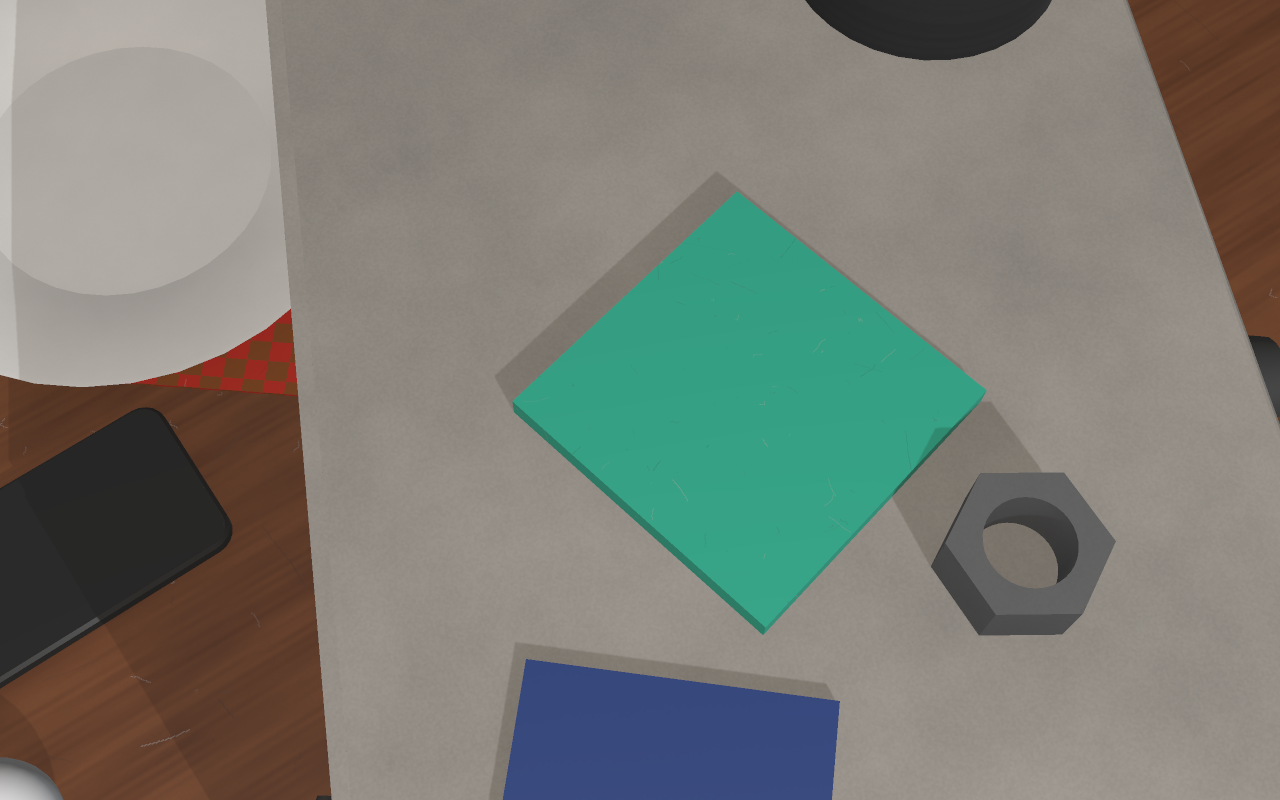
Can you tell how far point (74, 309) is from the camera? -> 65.5 cm
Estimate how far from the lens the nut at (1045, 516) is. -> 34.2 cm
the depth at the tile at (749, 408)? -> 35.5 cm
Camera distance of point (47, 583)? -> 60.7 cm
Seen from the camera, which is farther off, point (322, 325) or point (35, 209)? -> point (35, 209)
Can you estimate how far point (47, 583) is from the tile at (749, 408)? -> 36.8 cm
